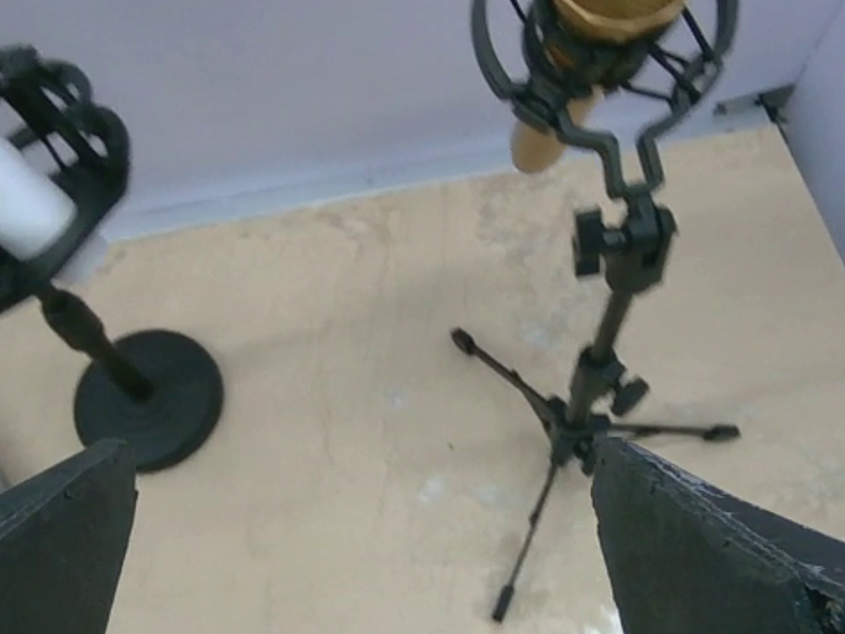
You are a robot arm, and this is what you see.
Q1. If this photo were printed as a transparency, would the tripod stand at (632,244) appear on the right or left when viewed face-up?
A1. right

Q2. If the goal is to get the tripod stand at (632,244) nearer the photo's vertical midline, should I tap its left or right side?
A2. right

